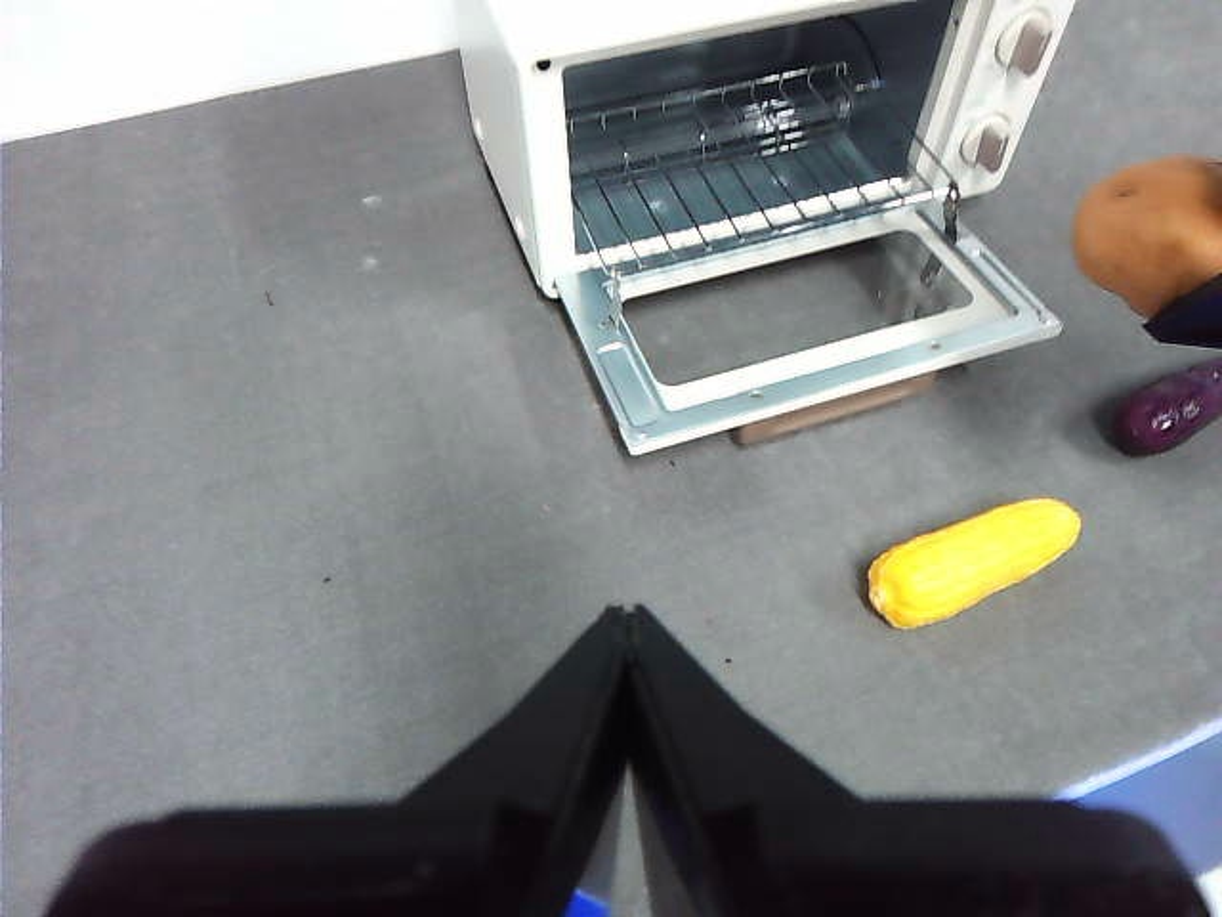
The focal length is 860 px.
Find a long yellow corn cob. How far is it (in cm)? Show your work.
Position in the image: (944, 572)
Opposite edges: (871, 603), (1078, 517)
Size in the image = sqrt((1078 - 871)**2 + (603 - 517)**2) = 224 px
Physical size ~ 12.8 cm
Depth = focal length * physical size / size in the image = 860 * 12.8 / 224 = 49.1 cm
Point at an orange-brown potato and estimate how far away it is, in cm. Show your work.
Position in the image: (1148, 228)
Opposite edges: (1148, 163), (1148, 316)
Size in the image = 316 - 163 = 153 px
Physical size ~ 6.5 cm
Depth = focal length * physical size / size in the image = 860 * 6.5 / 153 = 36.5 cm
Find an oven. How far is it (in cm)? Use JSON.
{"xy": [774, 151], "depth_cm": 68.6}
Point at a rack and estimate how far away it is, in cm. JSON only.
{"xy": [694, 172], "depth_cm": 66.7}
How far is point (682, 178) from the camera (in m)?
0.66
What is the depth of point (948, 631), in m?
0.48
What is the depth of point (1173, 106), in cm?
76.2
